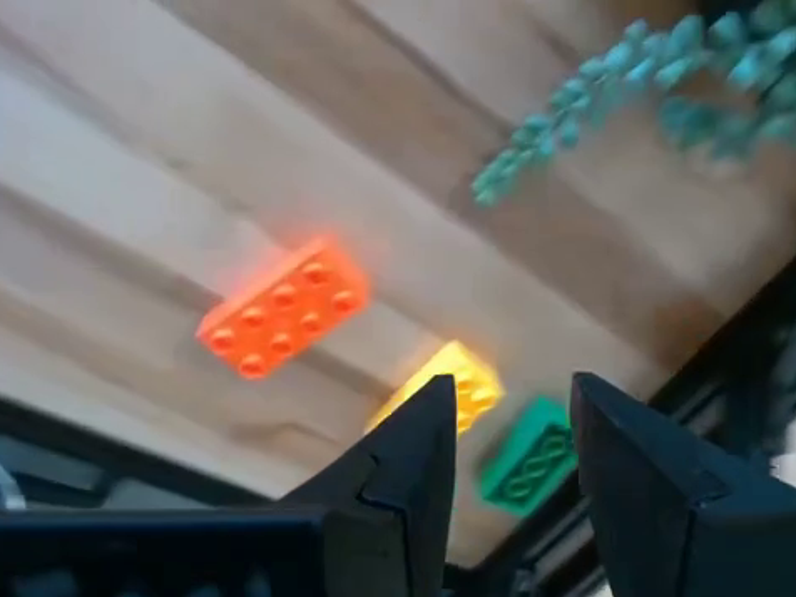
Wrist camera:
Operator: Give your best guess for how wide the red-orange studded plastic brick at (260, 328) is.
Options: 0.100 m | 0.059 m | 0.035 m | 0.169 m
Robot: 0.035 m
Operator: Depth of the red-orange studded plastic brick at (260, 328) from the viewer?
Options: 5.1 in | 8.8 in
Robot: 8.8 in
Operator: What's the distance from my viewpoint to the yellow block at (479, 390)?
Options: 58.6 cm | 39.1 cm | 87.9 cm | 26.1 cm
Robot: 26.1 cm
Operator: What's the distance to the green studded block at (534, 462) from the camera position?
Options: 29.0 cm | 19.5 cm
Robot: 29.0 cm
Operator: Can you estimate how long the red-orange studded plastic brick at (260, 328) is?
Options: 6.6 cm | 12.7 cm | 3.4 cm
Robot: 6.6 cm
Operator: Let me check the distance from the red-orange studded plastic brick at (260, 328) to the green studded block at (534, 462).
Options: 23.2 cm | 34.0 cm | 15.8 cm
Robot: 15.8 cm
